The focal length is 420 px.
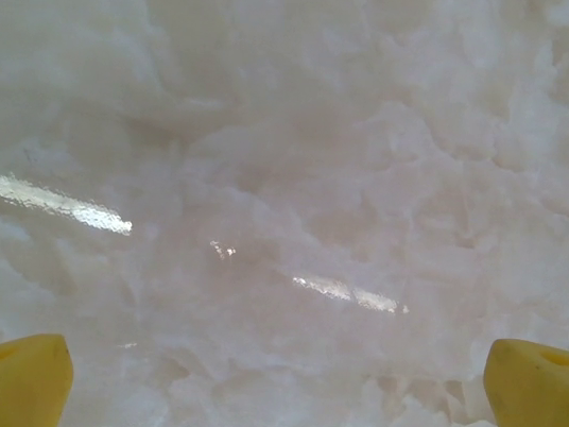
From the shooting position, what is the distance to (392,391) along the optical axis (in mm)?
195

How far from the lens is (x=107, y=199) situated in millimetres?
160

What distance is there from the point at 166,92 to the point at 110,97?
2.1 centimetres

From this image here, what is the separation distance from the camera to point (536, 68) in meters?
0.213

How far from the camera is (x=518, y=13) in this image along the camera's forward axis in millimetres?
210

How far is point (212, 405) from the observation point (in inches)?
6.79

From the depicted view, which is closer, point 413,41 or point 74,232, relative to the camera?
point 74,232

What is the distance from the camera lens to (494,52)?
0.677ft

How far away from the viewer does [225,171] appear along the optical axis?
0.564ft

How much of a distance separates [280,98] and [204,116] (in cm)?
3.4

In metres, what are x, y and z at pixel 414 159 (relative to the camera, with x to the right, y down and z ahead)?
(0.061, -0.025, 0.195)

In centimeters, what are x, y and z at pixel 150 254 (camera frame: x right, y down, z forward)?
(-5.3, 1.6, 16.4)

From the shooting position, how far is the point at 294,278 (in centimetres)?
18.1

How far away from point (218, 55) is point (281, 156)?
0.049 m

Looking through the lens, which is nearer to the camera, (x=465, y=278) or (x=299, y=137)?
(x=299, y=137)

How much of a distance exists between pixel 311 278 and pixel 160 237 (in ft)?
0.217

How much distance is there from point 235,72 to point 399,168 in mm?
85

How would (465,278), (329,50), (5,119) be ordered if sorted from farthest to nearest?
(465,278) > (329,50) > (5,119)

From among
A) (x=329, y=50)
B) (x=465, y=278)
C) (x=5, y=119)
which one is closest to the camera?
(x=5, y=119)

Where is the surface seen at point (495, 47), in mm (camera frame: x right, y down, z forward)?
(105, -83, 206)

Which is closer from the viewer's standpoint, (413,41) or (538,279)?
(413,41)

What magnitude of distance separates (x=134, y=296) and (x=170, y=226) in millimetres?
31

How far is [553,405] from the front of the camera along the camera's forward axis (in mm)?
75
